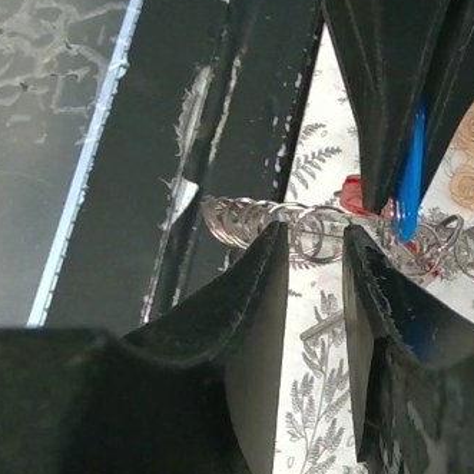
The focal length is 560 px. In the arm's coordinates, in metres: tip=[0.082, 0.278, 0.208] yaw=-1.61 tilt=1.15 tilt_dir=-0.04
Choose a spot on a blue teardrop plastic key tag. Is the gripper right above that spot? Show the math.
Blue teardrop plastic key tag: pixel (405, 212)
Spot straight below the gripper: (316, 289)
Error right in the image ≈ 0.027 m
Error up in the image ≈ 0.010 m
Image right, in the arm's axes = (cos(yaw), sin(yaw)) = (cos(-1.61), sin(-1.61)) = (-0.039, -0.999)
Image up, in the arm's axes = (-sin(yaw), cos(yaw)) = (0.999, -0.039)
Move = error right · image right + error up · image up = 0.027 · (-0.039, -0.999) + 0.010 · (0.999, -0.039) = (0.009, -0.027) m
Target = tip + move = (0.082, 0.278) + (0.009, -0.027) = (0.091, 0.251) m
Distance to move = √(0.009² + (-0.027)²) = 0.028 m
Lined up (within 0.02 m)? 0.028 ≥ 0.02, so no
